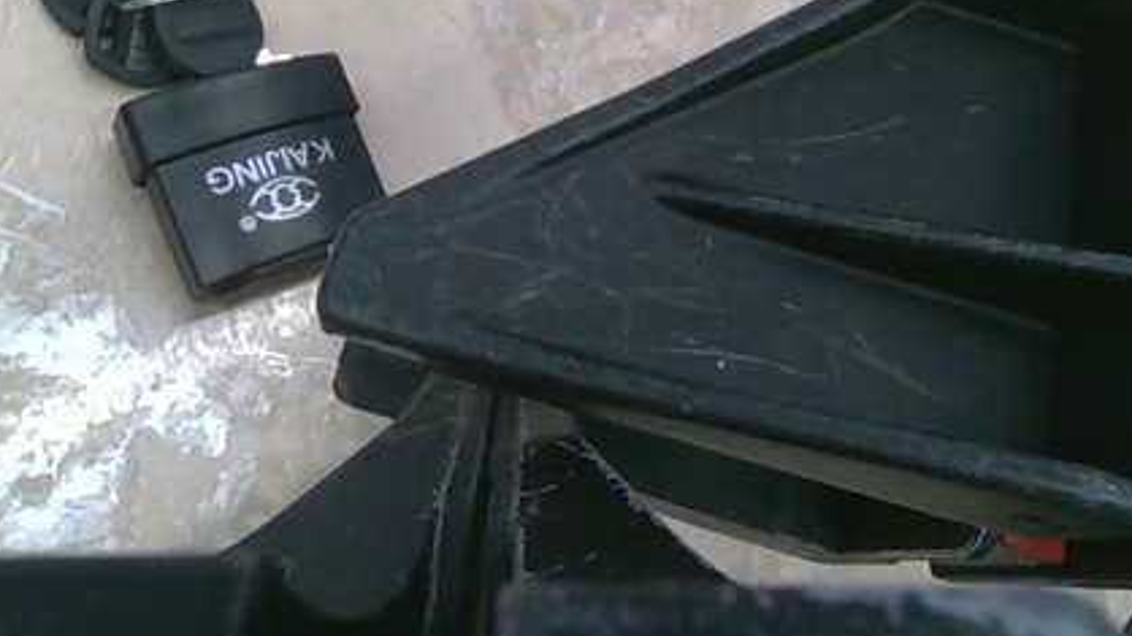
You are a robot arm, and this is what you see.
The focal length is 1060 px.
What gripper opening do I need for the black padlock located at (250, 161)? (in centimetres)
Something like 5.2 centimetres.
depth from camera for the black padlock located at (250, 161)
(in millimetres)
That's 250 millimetres.
